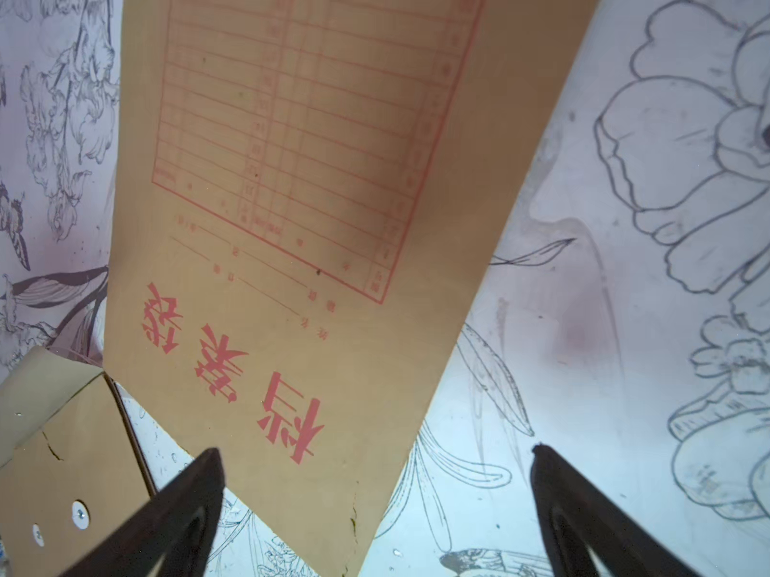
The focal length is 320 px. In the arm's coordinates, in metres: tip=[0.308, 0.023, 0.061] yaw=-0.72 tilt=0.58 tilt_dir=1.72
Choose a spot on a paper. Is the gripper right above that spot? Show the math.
Paper: at (330, 133)
Where the gripper would land: (432, 393)
Gap right in the picture ≈ -0.050 m
Gap up in the picture ≈ 0.110 m
Picture right, in the arm's axes = (cos(yaw), sin(yaw)) = (cos(-0.72), sin(-0.72)) = (0.752, -0.659)
Picture up, in the arm's axes = (-sin(yaw), cos(yaw)) = (0.659, 0.752)
Move = gap right * picture right + gap up * picture up = -0.050 * (0.752, -0.659) + 0.110 * (0.659, 0.752) = (0.035, 0.116) m
Target = tip + move = (0.308, 0.023) + (0.035, 0.116) = (0.343, 0.139) m
Length of the move = sqrt(0.035^2 + 0.116^2) = 0.121 m
Lined up (within 0.02 m)? 0.121 >= 0.02, so no
